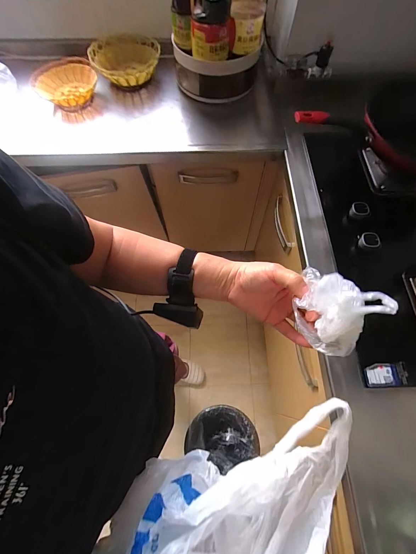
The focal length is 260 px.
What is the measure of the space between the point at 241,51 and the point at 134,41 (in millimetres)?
420

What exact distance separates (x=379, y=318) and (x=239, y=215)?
25.41 inches

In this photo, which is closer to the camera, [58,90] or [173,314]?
[173,314]

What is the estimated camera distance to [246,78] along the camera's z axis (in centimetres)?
84.2

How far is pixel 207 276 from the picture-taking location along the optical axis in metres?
0.369

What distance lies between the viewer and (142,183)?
995 mm

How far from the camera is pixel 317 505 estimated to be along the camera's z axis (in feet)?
0.792

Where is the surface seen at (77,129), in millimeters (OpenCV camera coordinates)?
(-506, -572, 1017)

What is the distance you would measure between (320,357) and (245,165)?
2.162 ft

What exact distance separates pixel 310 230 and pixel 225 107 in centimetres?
54.6

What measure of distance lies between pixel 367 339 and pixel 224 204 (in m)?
0.735

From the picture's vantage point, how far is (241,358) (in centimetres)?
138.2

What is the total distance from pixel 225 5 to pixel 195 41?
110 mm

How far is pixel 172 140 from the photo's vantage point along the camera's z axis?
0.958 m

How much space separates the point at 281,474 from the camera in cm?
22.3

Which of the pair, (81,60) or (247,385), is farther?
(247,385)

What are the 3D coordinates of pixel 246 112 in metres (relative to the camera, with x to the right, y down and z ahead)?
(0.138, -0.595, 0.952)

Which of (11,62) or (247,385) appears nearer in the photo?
(11,62)

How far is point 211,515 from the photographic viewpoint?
20.6cm

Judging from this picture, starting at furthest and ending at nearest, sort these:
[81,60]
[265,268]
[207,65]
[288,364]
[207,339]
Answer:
1. [207,339]
2. [288,364]
3. [81,60]
4. [207,65]
5. [265,268]

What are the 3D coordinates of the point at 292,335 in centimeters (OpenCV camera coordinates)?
(11.4, 8.0, 35.7)

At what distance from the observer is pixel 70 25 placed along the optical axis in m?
0.918

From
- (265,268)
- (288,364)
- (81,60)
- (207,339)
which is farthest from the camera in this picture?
(207,339)
